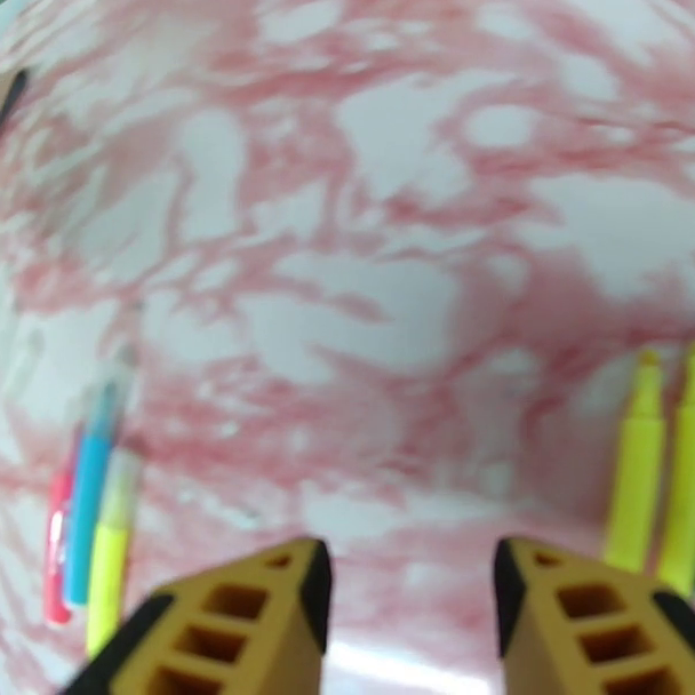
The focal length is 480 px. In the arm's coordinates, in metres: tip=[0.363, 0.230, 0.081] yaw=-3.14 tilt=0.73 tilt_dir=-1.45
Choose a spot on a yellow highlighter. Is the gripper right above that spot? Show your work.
Yellow highlighter: at (119, 497)
Spot straight below the gripper: (446, 517)
Gap right in the image ≈ -0.142 m
Gap up in the image ≈ -0.004 m
Image right, in the arm's axes = (cos(yaw), sin(yaw)) = (cos(-3.14), sin(-3.14)) = (-1.000, -0.002)
Image up, in the arm's axes = (-sin(yaw), cos(yaw)) = (0.002, -1.000)
Move = gap right × image right + gap up × image up = -0.142 × (-1.000, -0.002) + (-0.004) × (0.002, -1.000) = (0.142, 0.004) m
Goal = tip + move = (0.363, 0.230) + (0.142, 0.004) = (0.505, 0.234) m
Distance to move = √(0.142² + 0.004²) = 0.142 m
Lined up (within 0.02 m)? 0.142 ≥ 0.02, so no
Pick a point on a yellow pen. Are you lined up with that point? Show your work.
Yellow pen: at (636, 484)
Spot straight below the gripper: (446, 517)
Gap right in the image ≈ 0.069 m
Gap up in the image ≈ 0.009 m
Image right, in the arm's axes = (cos(yaw), sin(yaw)) = (cos(-3.14), sin(-3.14)) = (-1.000, -0.002)
Image up, in the arm's axes = (-sin(yaw), cos(yaw)) = (0.002, -1.000)
Move = gap right × image right + gap up × image up = 0.069 × (-1.000, -0.002) + 0.009 × (0.002, -1.000) = (-0.069, -0.009) m
Goal = tip + move = (0.363, 0.230) + (-0.069, -0.009) = (0.294, 0.221) m
Distance to move = √((-0.069)² + (-0.009)²) = 0.070 m
Lined up (within 0.02 m)? 0.070 ≥ 0.02, so no
